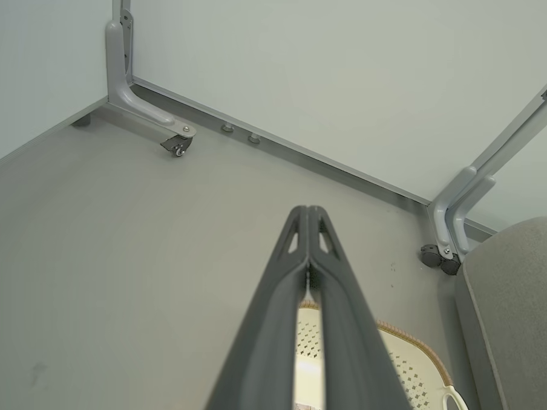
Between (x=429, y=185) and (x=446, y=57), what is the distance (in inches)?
14.38

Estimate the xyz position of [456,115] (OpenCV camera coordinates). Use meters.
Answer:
(0.456, -0.224, 0.691)

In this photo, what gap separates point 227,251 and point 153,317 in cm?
18.6

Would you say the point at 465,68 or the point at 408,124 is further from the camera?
the point at 408,124

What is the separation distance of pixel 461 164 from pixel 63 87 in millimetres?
945

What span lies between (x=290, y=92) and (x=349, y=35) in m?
0.191

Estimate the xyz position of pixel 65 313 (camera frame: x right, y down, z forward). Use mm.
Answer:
(-322, 168, 479)

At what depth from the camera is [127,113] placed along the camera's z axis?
0.788 m

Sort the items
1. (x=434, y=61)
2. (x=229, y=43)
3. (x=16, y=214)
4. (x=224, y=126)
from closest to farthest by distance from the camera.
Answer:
1. (x=16, y=214)
2. (x=434, y=61)
3. (x=229, y=43)
4. (x=224, y=126)

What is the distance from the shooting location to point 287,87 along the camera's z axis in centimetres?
73.8

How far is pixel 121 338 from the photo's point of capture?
0.478 metres

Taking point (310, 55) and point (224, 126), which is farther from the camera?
point (224, 126)

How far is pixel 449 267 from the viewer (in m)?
0.768

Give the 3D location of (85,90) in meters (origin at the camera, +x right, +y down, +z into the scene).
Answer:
(-0.387, -0.238, 0.631)

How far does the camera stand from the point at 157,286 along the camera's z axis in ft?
1.799

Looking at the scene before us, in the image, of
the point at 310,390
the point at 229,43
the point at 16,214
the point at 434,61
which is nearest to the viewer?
the point at 310,390

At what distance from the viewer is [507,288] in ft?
1.720

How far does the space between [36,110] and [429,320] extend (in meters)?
0.909

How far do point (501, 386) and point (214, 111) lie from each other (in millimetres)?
872

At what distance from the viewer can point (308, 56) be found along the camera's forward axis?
67.8 centimetres

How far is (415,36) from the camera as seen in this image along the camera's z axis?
601 millimetres

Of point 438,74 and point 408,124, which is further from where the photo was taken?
point 408,124

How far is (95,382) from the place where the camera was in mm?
432
